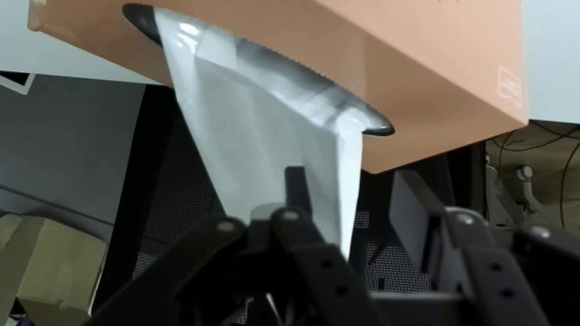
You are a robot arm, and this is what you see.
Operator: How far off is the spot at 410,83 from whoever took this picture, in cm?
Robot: around 21.1 cm
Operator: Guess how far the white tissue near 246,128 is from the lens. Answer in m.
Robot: around 0.200 m
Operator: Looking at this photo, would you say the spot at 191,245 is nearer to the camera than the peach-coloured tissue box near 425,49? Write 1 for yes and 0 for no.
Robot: 1
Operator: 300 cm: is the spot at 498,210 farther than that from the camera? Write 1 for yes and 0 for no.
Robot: 0
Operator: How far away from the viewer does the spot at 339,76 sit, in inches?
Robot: around 8.3 in
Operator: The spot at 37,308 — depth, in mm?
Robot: around 1093 mm
